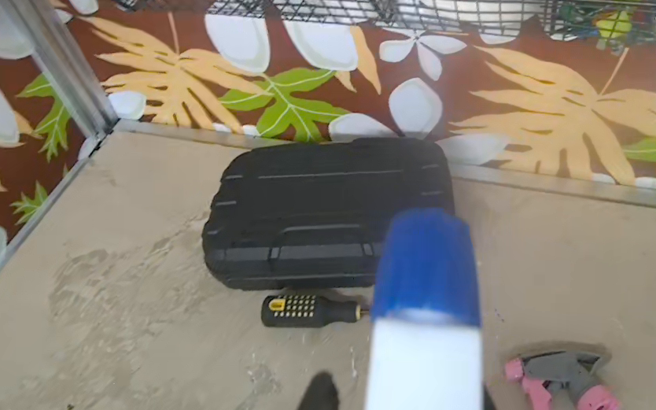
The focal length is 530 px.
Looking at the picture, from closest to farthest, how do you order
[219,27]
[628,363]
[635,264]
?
[628,363] → [635,264] → [219,27]

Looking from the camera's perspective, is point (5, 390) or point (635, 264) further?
point (5, 390)

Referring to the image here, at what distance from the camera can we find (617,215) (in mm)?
543

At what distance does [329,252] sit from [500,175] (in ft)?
0.774

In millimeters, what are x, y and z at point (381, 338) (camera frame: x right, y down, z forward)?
(8, 17, 79)

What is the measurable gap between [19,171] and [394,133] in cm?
48.5

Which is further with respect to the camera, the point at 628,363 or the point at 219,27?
the point at 219,27

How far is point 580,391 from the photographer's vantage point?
17.40 inches

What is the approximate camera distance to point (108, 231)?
673 mm

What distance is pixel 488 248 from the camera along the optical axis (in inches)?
21.77

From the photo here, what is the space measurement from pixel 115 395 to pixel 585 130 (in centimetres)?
52.6

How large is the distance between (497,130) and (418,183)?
0.433 ft

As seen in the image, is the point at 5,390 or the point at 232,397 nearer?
the point at 232,397

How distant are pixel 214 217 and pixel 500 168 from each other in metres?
0.335

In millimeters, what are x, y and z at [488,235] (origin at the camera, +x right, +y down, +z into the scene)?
(173, 28, 561)

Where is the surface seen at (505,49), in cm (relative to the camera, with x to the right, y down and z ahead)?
(18.1, -14.6, 50.3)

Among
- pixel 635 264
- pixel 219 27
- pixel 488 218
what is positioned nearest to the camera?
pixel 635 264

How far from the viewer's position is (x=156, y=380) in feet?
1.811

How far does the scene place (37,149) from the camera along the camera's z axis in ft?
2.482

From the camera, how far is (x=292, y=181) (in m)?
0.567

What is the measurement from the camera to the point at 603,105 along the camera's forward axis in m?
0.512

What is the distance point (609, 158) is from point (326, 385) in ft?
1.870

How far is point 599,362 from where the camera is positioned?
0.457m
